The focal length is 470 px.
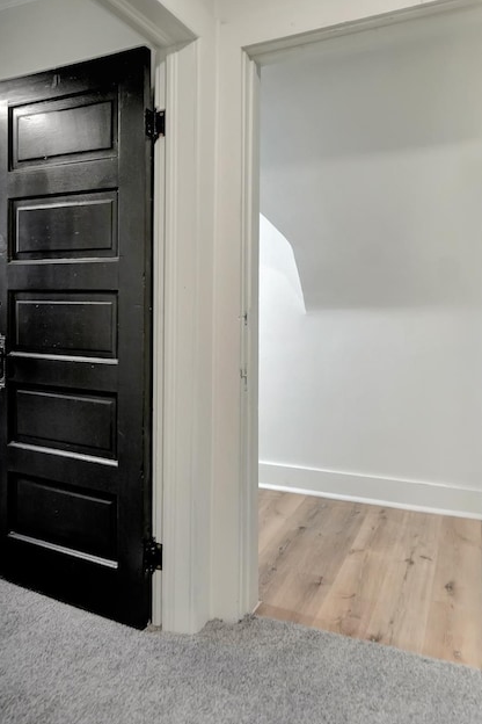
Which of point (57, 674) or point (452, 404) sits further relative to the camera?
point (452, 404)

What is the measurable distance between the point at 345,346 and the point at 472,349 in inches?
29.1

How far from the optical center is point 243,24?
62.6 inches

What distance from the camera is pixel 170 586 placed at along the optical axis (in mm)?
1838

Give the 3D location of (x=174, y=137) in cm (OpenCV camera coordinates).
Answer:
(-24, -81, 162)

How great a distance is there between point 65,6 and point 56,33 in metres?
0.11

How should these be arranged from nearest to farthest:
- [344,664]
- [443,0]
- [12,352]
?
[443,0], [344,664], [12,352]

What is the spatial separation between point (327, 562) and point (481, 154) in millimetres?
2223

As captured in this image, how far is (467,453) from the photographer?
8.69ft

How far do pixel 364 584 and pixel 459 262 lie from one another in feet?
5.60

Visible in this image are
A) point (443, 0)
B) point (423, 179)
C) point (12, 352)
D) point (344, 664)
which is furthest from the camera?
point (423, 179)

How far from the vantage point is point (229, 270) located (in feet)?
5.77

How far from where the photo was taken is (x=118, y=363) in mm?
1811

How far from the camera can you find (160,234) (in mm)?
1692

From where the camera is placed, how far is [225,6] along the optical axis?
161cm

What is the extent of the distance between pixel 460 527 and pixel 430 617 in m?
0.84

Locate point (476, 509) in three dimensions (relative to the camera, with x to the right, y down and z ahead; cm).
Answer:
(133, 81, 266)

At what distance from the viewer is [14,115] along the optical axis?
6.36ft

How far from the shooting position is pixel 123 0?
137 cm

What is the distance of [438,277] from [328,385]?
3.13ft

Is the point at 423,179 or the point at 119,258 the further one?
the point at 423,179

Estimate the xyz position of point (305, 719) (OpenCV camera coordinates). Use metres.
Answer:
(0.19, 1.01, 1.47)

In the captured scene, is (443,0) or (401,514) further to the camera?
(401,514)
